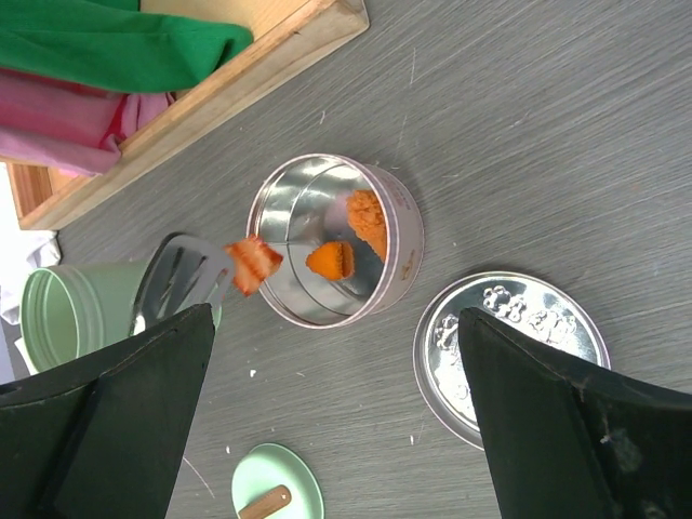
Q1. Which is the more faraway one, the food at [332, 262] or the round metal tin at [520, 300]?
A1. food

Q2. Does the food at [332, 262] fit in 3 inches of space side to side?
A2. Yes.

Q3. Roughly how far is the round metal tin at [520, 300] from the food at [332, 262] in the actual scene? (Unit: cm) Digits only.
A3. 15.3

